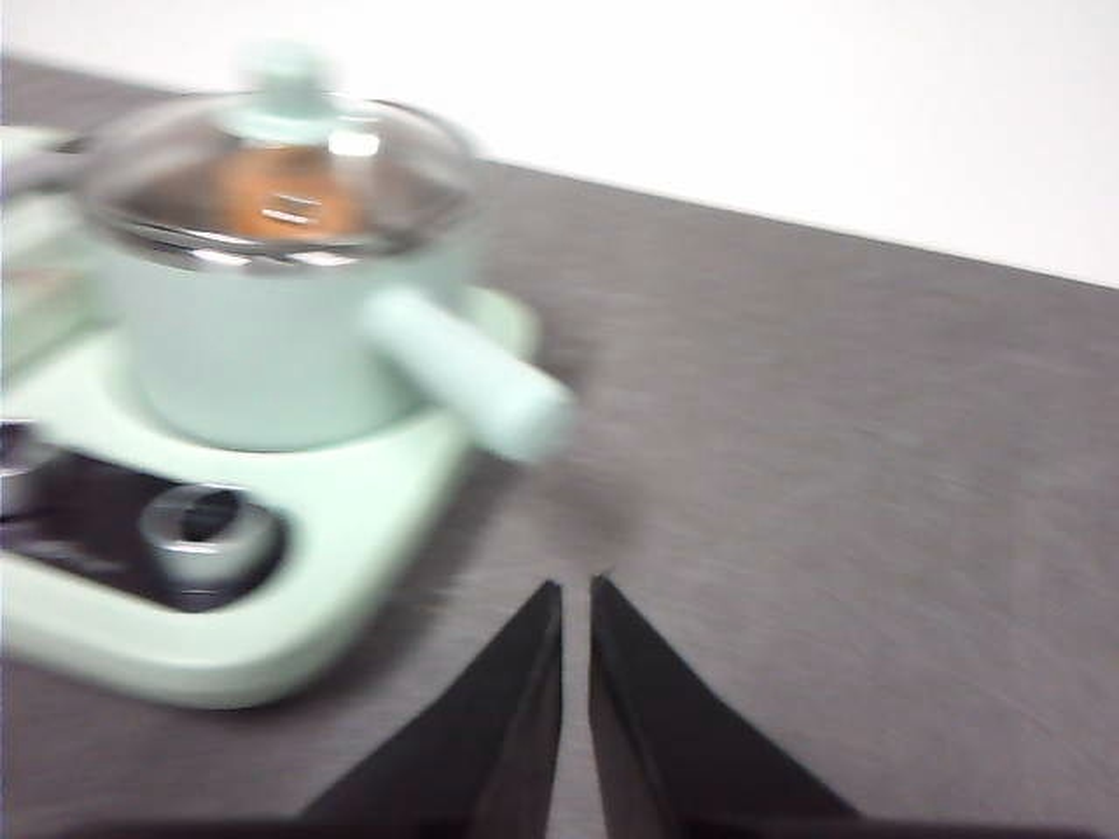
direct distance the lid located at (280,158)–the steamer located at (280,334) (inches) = 2.6
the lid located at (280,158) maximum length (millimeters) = 149
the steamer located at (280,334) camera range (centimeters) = 28.4
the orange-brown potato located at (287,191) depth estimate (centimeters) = 28.1
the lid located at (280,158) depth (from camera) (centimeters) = 29.3
